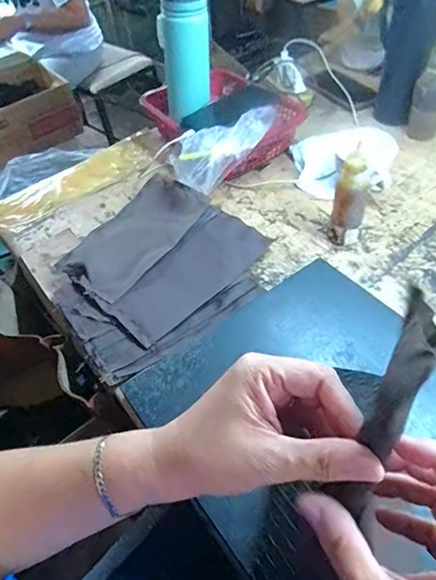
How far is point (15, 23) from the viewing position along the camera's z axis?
64.20 inches

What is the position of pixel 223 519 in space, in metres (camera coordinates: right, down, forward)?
(0.004, 0.190, 0.377)

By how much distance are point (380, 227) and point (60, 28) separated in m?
1.716

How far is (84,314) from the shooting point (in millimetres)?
573

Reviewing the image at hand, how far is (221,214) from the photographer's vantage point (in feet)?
2.216

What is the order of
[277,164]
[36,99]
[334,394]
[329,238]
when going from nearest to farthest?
1. [334,394]
2. [329,238]
3. [277,164]
4. [36,99]

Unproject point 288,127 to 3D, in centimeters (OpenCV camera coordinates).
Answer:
(11.9, -27.2, 75.7)

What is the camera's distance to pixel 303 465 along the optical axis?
8.77 inches

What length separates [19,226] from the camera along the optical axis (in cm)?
72.7

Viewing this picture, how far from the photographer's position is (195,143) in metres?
0.650

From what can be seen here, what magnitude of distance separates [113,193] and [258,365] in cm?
59.8

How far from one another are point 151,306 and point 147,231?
0.448ft

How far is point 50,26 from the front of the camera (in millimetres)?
1751

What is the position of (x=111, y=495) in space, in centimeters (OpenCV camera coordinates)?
(-6.2, 12.0, 26.5)

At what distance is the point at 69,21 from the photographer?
1.782 m

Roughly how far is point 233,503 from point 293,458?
18.4 cm

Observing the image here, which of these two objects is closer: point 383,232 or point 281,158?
point 383,232

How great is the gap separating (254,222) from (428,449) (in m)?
0.503

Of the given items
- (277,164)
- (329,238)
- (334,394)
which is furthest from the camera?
(277,164)

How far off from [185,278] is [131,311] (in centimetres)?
8.8

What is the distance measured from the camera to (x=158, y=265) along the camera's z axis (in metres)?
0.624

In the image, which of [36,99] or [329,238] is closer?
[329,238]

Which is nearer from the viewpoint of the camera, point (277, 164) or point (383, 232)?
point (383, 232)
